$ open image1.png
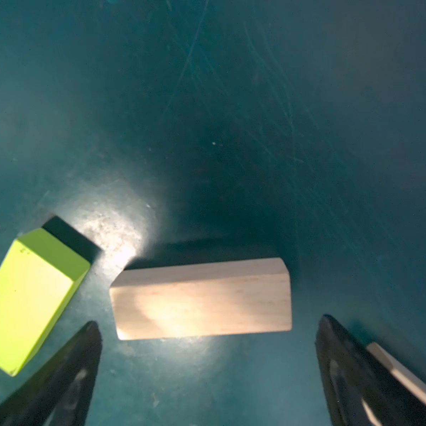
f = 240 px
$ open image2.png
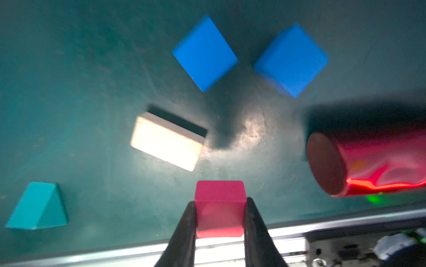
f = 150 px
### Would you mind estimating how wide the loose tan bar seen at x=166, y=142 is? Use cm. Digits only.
3.2

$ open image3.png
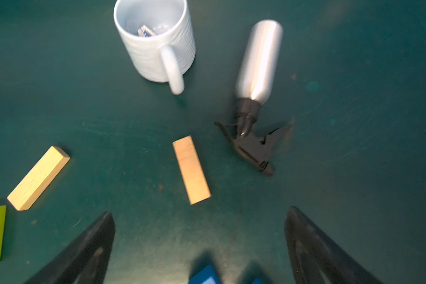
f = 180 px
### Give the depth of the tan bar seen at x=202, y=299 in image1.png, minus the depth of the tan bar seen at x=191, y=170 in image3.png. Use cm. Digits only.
-12.5

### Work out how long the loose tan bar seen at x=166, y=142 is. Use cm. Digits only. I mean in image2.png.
6.0

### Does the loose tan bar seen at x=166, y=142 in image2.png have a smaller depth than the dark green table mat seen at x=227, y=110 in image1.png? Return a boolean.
false

